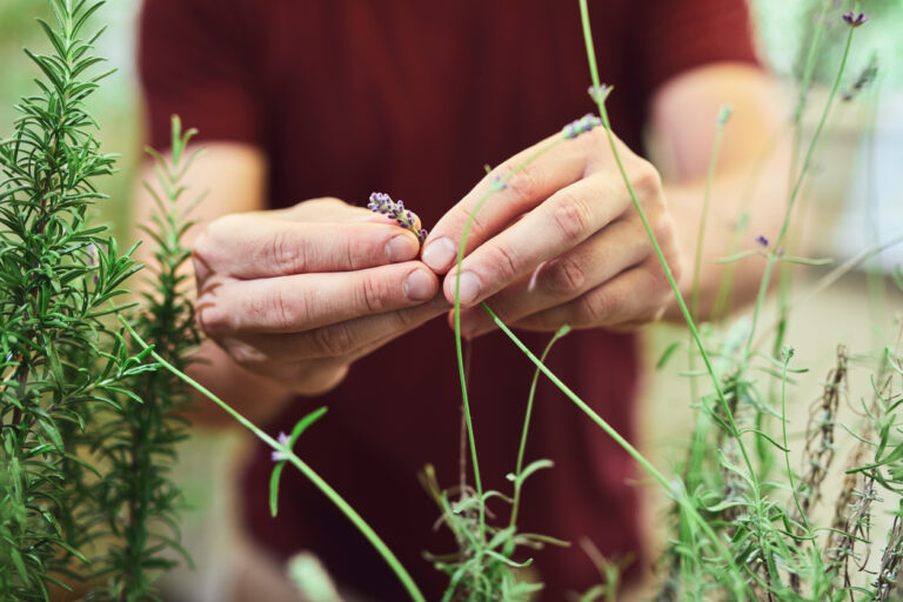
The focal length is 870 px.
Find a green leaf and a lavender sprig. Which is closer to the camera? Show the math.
Green leaf: at (275, 488), depth ≈ 28.9 cm
Lavender sprig: at (396, 213), depth ≈ 33.5 cm
Compare the depths: 28.9 < 33.5
Closer: green leaf
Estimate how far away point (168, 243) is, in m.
0.41
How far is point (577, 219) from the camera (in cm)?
34.3
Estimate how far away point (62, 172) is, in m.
0.31
